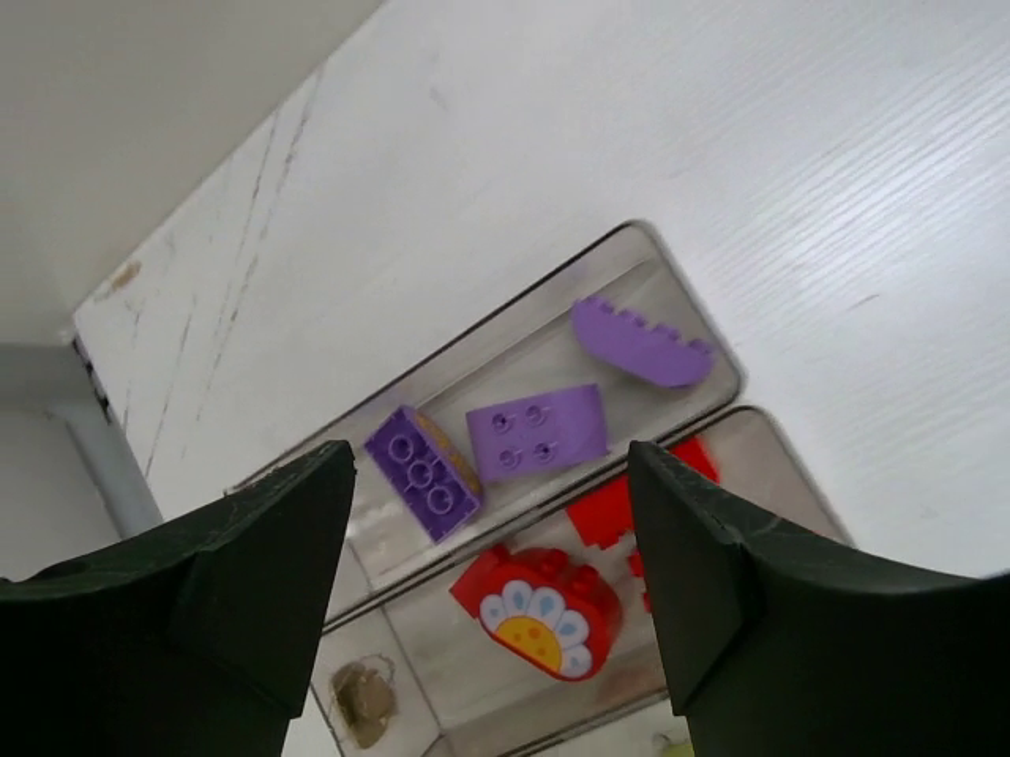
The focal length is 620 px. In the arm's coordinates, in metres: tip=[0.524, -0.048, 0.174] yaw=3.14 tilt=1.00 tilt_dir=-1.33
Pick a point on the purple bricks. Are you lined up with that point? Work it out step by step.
Purple bricks: pixel (537, 431)
Spot straight below the gripper: (598, 442)
Error right in the picture: about -0.024 m
Error up in the picture: about 0.005 m
Picture right, in the arm's axes = (cos(yaw), sin(yaw)) = (cos(3.14), sin(3.14)) = (-1.000, 0.002)
Picture up, in the arm's axes = (-sin(yaw), cos(yaw)) = (-0.002, -1.000)
Move = error right * picture right + error up * picture up = -0.024 * (-1.000, 0.002) + 0.005 * (-0.002, -1.000) = (0.024, -0.005) m
Goal = tip + move = (0.524, -0.048) + (0.024, -0.005) = (0.548, -0.053) m
Length of the move = sqrt(0.024^2 + (-0.005)^2) = 0.025 m
Lined up (within 0.02 m)? 0.025 >= 0.02, so no
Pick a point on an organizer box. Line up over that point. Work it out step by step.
Organizer box: pixel (638, 232)
Spot straight below the gripper: (598, 442)
Error right in the picture: about 0.015 m
Error up in the picture: about 0.096 m
Picture right, in the arm's axes = (cos(yaw), sin(yaw)) = (cos(3.14), sin(3.14)) = (-1.000, 0.002)
Picture up, in the arm's axes = (-sin(yaw), cos(yaw)) = (-0.002, -1.000)
Move = error right * picture right + error up * picture up = 0.015 * (-1.000, 0.002) + 0.096 * (-0.002, -1.000) = (-0.015, -0.096) m
Goal = tip + move = (0.524, -0.048) + (-0.015, -0.096) = (0.509, -0.144) m
Length of the move = sqrt((-0.015)^2 + (-0.096)^2) = 0.097 m
Already lined up (within 0.02 m)? 0.097 >= 0.02, so no
